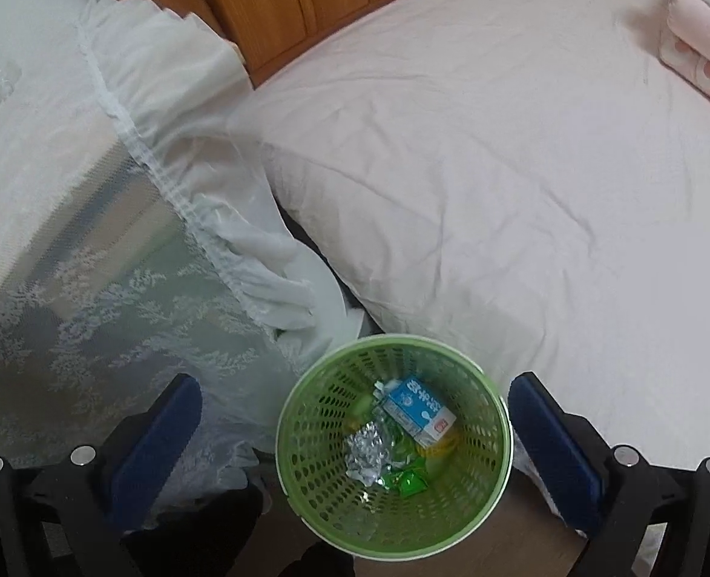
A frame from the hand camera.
Prompt: Give the pixel coordinates of the pink bed.
Response: <537, 146>

Prompt: Need depth of pixel <121, 167> from the camera. No need to be exact.
Response: 8 inches

Prompt: Using depth, how far is the blue carton at <419, 410> from pixel <121, 287>? No need to be exact.
Response: 18 inches

